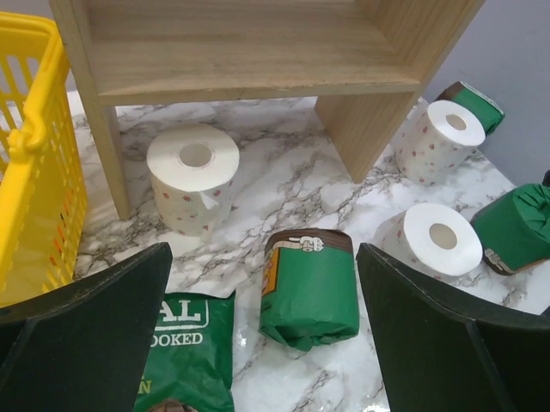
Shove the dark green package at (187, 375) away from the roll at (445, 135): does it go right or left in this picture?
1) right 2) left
2
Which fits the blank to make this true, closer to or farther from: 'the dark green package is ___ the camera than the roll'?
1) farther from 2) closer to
2
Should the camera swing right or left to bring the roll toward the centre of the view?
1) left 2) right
2
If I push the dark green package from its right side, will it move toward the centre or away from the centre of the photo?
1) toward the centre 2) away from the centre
2
